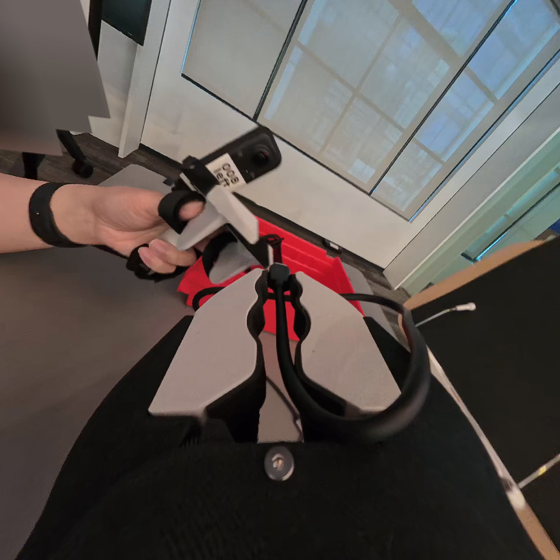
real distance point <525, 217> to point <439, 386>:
4.8 m
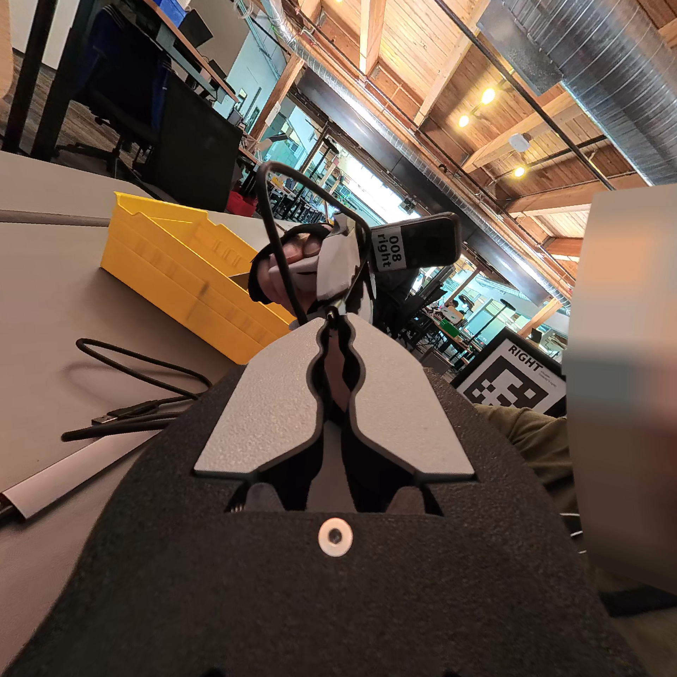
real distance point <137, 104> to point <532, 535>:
3.4 m
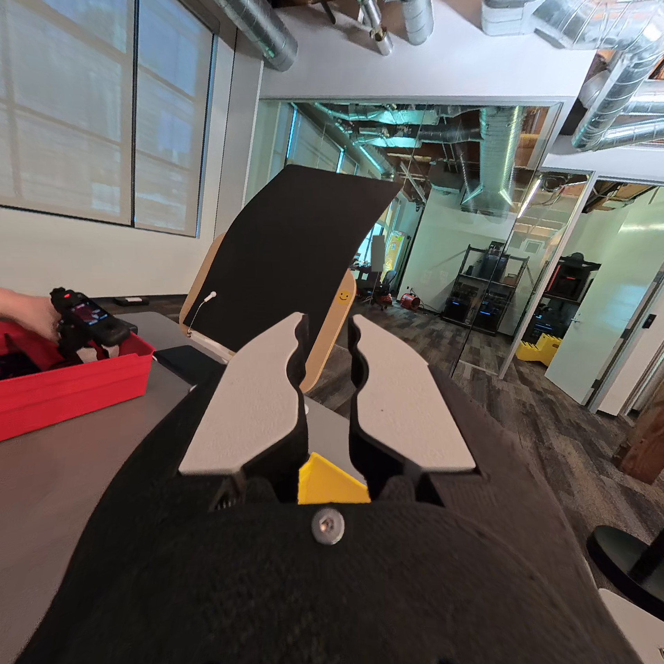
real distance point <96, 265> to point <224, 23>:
2.7 m
